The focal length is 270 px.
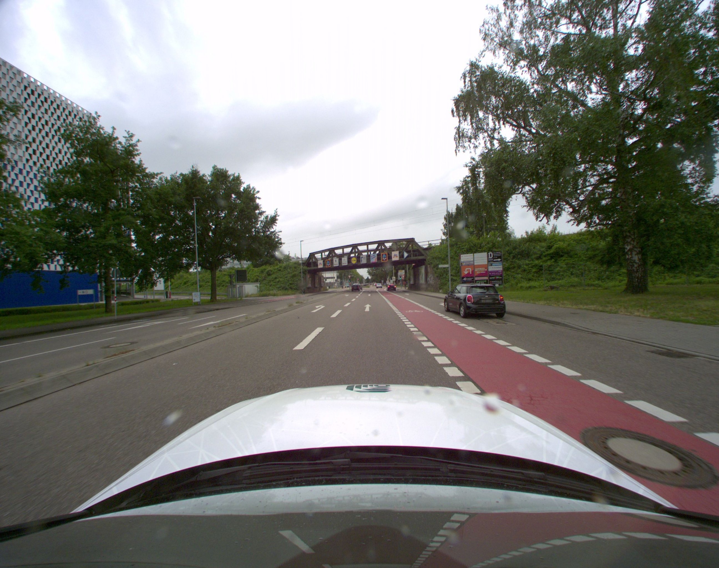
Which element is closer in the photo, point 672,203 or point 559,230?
point 672,203

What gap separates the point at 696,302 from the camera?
9.53 m

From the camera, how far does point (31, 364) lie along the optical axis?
19.6 ft

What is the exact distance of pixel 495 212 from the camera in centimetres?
1140

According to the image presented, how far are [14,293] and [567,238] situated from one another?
210 feet

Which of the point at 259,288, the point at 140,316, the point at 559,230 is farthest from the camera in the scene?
the point at 259,288

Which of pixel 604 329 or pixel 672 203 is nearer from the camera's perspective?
pixel 604 329

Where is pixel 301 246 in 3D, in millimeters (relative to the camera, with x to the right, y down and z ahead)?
(-12096, -6759, 51283)

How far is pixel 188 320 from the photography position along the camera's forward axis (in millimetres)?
13952

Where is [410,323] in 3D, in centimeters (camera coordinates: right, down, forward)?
(166, 149, 982)

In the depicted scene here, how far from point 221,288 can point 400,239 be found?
4590cm

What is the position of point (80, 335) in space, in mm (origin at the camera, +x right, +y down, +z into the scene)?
(-11322, 2075, 10737)

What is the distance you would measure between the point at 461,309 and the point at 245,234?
27.1 metres

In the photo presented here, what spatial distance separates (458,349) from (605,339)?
4.00 meters

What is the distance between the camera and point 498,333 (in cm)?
773

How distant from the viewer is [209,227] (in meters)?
31.6

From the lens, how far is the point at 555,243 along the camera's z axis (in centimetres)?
2903

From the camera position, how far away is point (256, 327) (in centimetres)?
975

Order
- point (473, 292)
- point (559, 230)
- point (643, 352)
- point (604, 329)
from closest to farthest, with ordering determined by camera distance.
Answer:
point (643, 352) < point (604, 329) < point (473, 292) < point (559, 230)

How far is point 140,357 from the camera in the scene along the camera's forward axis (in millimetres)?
5574

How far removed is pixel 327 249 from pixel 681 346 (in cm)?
5101

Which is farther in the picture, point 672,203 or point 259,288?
point 259,288

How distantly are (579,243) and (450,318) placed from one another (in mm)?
26428
